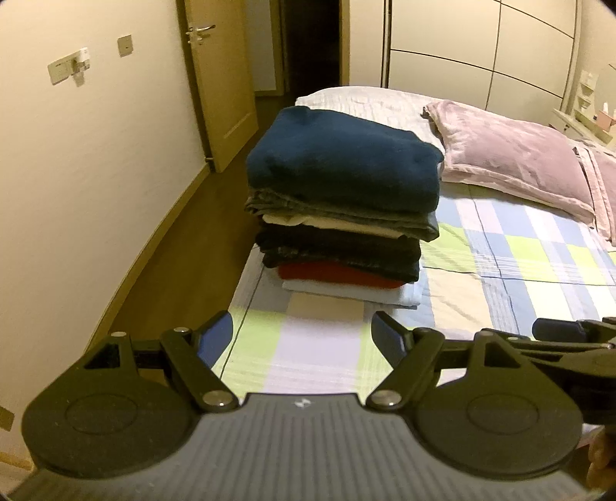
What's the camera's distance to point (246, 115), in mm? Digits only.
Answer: 2060
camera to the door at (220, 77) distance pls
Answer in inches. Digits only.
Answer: 61.8
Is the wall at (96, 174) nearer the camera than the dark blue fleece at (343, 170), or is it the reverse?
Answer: dark blue fleece
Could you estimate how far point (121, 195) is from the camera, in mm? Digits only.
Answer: 1096
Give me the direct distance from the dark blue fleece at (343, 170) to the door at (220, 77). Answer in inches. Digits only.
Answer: 64.9
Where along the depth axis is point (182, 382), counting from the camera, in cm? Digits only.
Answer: 6.6
